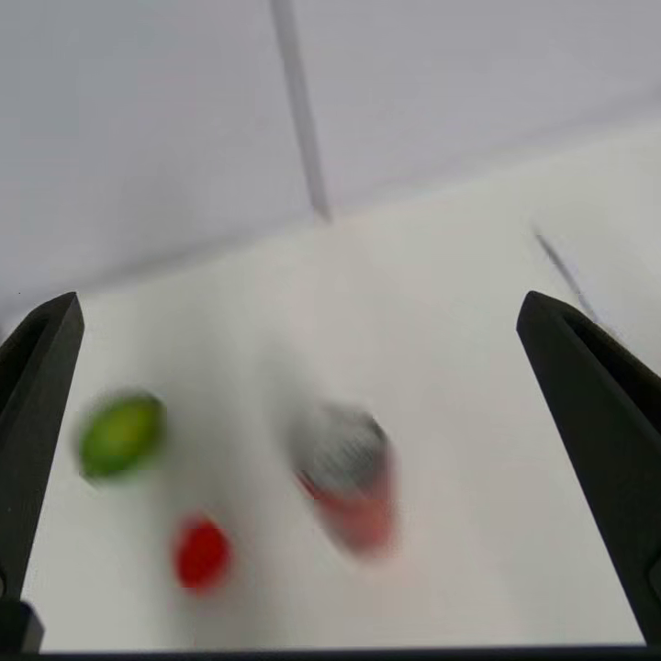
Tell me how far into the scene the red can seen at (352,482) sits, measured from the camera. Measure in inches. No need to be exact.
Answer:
~14 inches
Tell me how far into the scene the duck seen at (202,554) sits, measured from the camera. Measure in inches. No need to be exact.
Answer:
~18 inches
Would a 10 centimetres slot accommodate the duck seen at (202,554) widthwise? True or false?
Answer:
true
